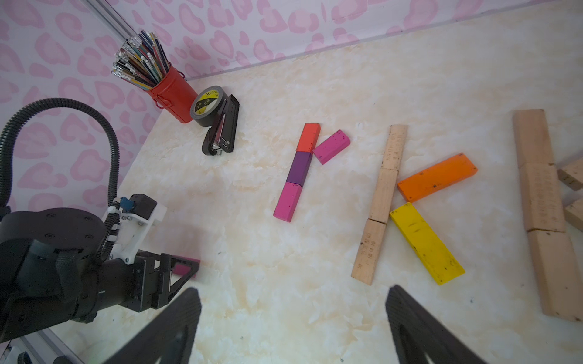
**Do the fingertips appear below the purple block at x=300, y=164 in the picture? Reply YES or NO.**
YES

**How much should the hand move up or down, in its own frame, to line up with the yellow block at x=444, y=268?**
Down: 9.6 cm

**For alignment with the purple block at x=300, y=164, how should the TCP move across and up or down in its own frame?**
Right: 1.8 cm / down: 4.8 cm

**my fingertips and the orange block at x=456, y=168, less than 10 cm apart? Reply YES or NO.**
NO

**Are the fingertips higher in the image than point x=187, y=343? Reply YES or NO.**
YES

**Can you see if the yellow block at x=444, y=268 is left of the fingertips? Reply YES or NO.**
NO

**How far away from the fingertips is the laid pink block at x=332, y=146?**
About 29.2 cm

